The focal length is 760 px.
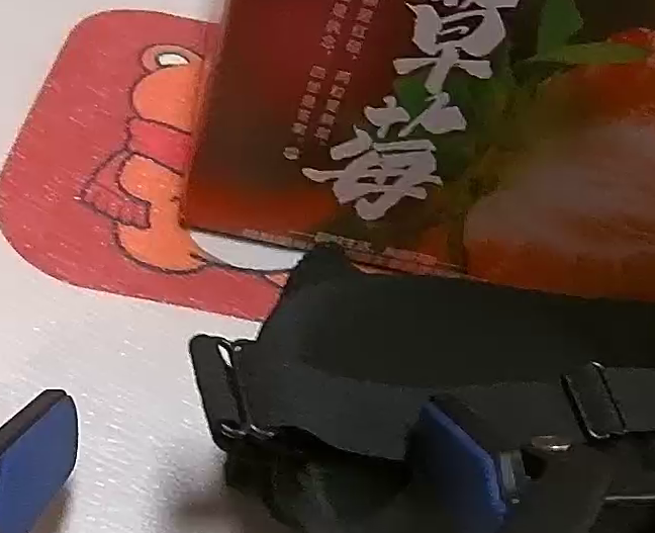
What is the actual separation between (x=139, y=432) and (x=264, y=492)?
0.04 metres

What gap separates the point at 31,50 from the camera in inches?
11.22

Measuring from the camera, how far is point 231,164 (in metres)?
0.22

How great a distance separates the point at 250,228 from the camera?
0.24 meters

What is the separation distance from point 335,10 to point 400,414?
102 mm

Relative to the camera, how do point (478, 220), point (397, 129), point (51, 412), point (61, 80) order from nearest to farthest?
point (51, 412), point (397, 129), point (478, 220), point (61, 80)

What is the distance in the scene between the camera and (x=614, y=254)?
0.823 ft

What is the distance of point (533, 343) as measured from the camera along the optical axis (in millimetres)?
196

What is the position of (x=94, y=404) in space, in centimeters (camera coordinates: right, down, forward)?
(-6.0, 3.6, 18.7)

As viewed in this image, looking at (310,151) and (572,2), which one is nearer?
(572,2)

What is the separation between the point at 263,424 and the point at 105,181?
134 millimetres

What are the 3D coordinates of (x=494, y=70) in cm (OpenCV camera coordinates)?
(4.7, -5.3, 20.0)

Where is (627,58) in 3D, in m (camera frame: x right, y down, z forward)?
(0.086, -0.057, 0.196)

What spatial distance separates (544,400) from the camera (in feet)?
0.58

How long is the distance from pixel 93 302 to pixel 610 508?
0.16m

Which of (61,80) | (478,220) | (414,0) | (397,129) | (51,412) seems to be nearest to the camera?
(51,412)

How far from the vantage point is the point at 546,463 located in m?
0.10

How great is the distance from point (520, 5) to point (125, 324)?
0.14 metres

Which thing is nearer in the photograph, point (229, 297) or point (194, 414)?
point (194, 414)

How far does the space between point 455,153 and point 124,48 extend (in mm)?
161

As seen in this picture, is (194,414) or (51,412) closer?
(51,412)

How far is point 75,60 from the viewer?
28.9 centimetres

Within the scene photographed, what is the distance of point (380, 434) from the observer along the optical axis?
0.485 ft
